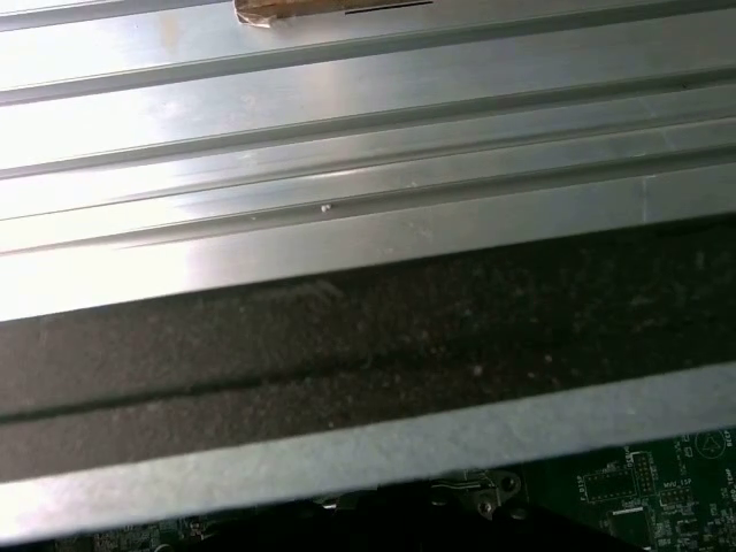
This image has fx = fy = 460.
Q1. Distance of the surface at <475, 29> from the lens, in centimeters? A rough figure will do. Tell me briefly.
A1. Along the camera's viewing axis, the surface at <475, 29> is 23cm out.

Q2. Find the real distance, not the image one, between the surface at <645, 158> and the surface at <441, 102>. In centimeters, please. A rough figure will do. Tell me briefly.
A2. The vector from the surface at <645, 158> to the surface at <441, 102> has a length of 11cm.

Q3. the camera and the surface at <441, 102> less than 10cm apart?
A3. No

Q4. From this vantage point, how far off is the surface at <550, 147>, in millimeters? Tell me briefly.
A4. The surface at <550, 147> appears at a camera distance of 223mm.

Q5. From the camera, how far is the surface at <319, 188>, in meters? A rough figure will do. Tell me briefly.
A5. In camera coordinates, the surface at <319, 188> has a depth of 0.22m.

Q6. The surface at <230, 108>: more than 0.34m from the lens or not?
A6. No

